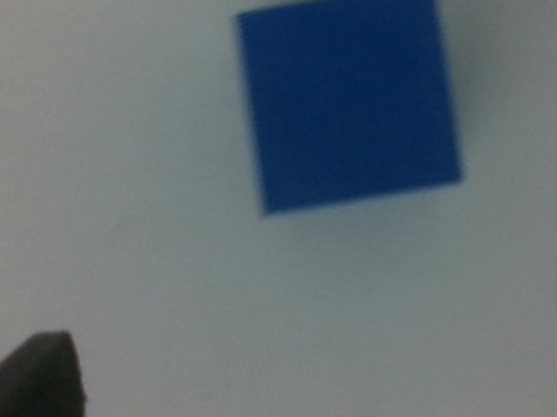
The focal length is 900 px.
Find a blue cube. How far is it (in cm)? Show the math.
Pixel: (342, 52)
Edges: (251, 112), (445, 83)
Apparent size = sqrt((445 - 251)^2 + (112 - 83)^2) = 196 px
Physical size: about 4.4 cm
Distance = focal length * physical size / apparent size = 900 * 4.4 / 196 = 20.2 cm
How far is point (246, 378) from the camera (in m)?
0.255
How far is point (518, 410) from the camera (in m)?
0.253
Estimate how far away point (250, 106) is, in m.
0.202
